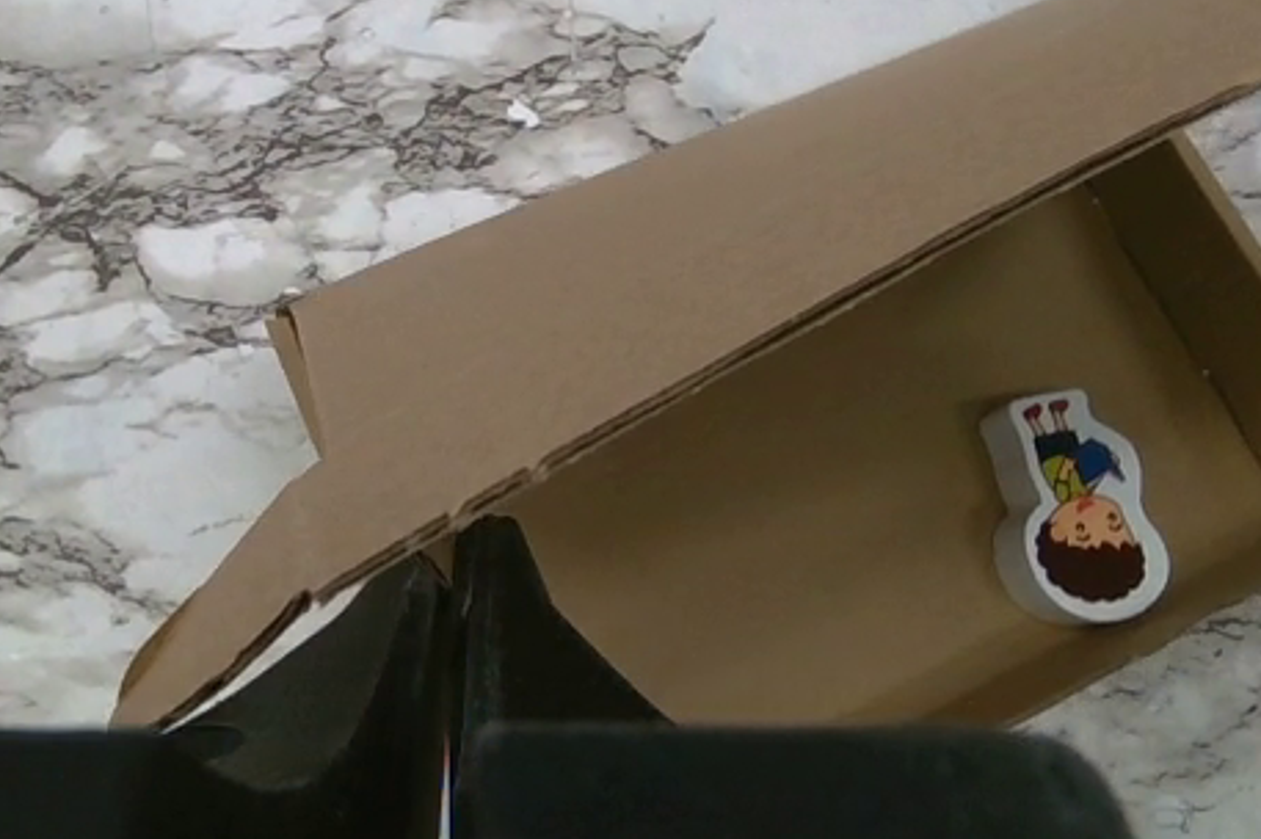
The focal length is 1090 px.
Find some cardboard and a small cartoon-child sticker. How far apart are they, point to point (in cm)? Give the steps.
Cardboard: pixel (820, 371), depth ~ 24.8 cm
Small cartoon-child sticker: pixel (1077, 542), depth ~ 23.0 cm
Gap in the image plane ~ 6.2 cm
Depth gap = 24.8 - 23.0 = 1.8 cm
Total distance = sqrt(gap in the image plane**2 + depth gap**2) = sqrt(6.2**2 + 1.8**2) = 6.5 cm
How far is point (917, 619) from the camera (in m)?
0.24
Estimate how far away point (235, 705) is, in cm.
8.4
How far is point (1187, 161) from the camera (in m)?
0.24
